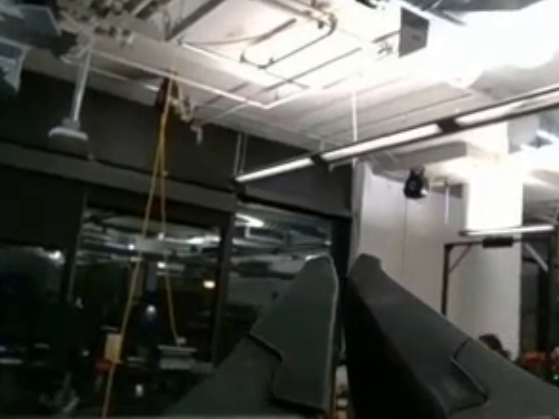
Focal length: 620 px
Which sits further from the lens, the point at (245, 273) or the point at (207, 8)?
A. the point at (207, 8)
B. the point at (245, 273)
B
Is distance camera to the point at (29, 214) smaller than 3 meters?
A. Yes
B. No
B
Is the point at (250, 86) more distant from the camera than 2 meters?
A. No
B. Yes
B
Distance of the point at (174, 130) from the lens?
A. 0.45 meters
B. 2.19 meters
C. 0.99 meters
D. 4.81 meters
D
